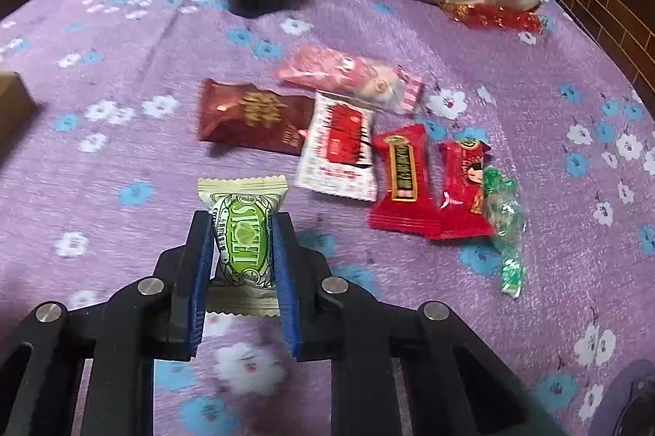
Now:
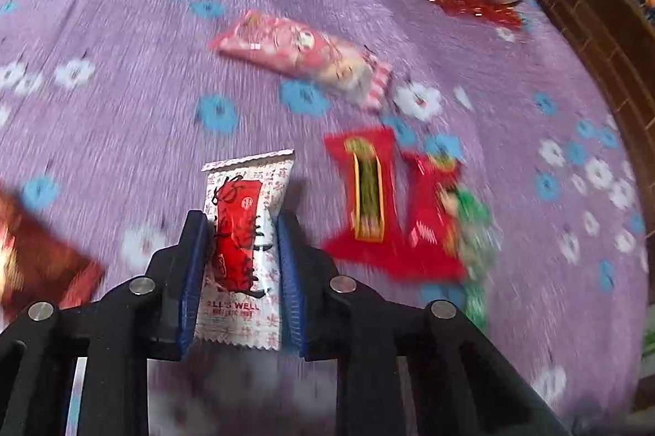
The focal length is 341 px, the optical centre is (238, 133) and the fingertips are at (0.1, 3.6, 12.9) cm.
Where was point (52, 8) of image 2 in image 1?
[133, 57]
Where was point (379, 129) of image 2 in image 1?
[412, 127]
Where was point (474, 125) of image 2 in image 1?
[498, 116]
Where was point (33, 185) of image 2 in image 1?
[130, 190]
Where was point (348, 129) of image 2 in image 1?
[387, 129]
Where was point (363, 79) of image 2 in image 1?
[397, 90]
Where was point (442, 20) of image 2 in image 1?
[466, 34]
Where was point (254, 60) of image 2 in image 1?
[309, 84]
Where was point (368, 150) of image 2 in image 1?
[403, 142]
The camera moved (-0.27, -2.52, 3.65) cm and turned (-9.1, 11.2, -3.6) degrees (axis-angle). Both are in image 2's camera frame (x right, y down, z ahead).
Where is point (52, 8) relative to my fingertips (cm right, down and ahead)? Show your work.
In image 1: (133, 57)
Lens distortion: too large to triangulate
Estimated depth: about 21.2 cm
Right of the camera: about -13.7 cm
Down from the camera: about -9.2 cm
From the fingertips = (right, down, depth) - fingertips = (-13.7, -9.2, 21.2) - (0.1, 3.6, 12.9) = (-13.8, -12.8, 8.3) cm
Between the fingers? no
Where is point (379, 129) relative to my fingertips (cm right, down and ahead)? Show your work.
In image 1: (412, 127)
Lens distortion: noticeable, but triangulation still works here
Without the rotation = (412, 127) rotated by (9.1, -11.2, 3.6) degrees = (338, 83)
Parallax in y = 83 - 129 = -46 px
Pixels from centre = 83 - 133 = -50 px
Depth = (focal length * move down - pixels from centre * move ahead) / parallax = (341 * (-2.52) - (-50) * 3.65) / (-46) = (-859.32 - (-182.5)) / (-46) = -676.82 / (-46) = 14.7 cm
Right of the camera: about 6.4 cm
Down from the camera: about -0.2 cm
From the fingertips = (right, down, depth) - fingertips = (6.4, -0.2, 14.7) - (0.1, 3.6, 12.9) = (6.3, -3.8, 1.8) cm
Between the fingers? no
